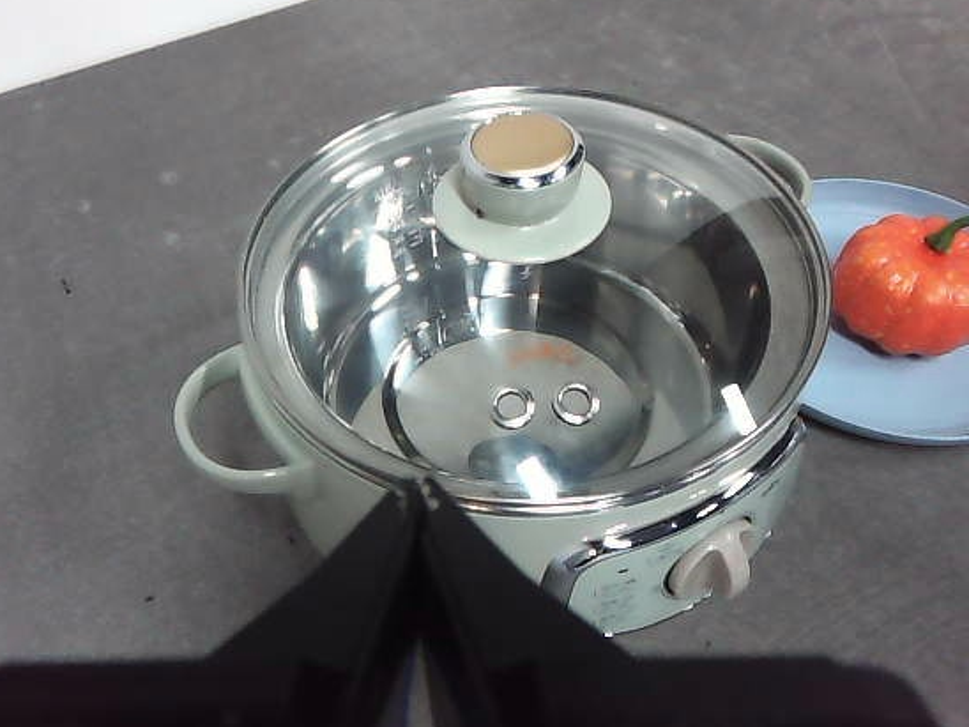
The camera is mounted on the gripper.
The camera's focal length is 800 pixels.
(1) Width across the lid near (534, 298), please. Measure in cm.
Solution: Maybe 23 centimetres.
